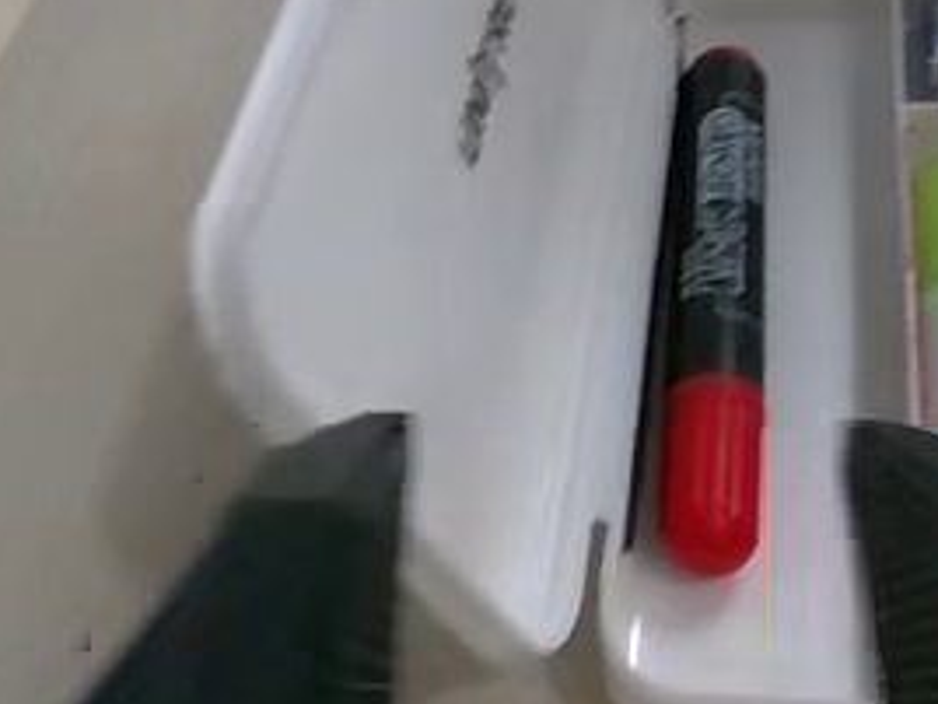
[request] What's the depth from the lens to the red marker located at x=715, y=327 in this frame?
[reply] 23.4 cm
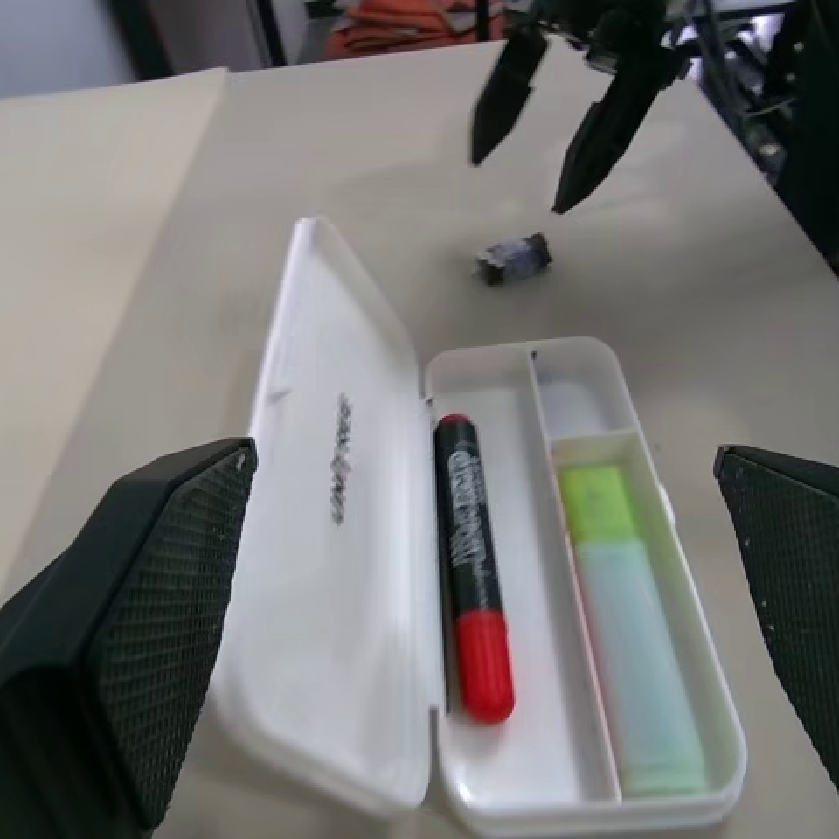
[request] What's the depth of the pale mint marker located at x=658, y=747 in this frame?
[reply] 19.6 cm
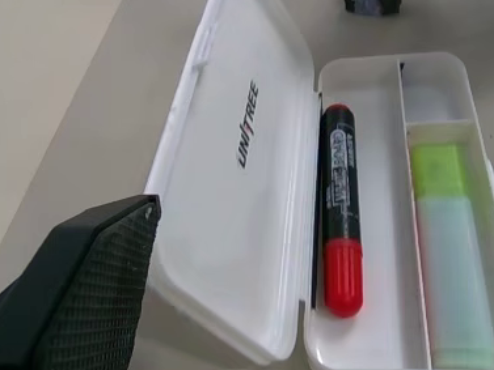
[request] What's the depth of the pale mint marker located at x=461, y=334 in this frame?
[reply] 20.4 cm
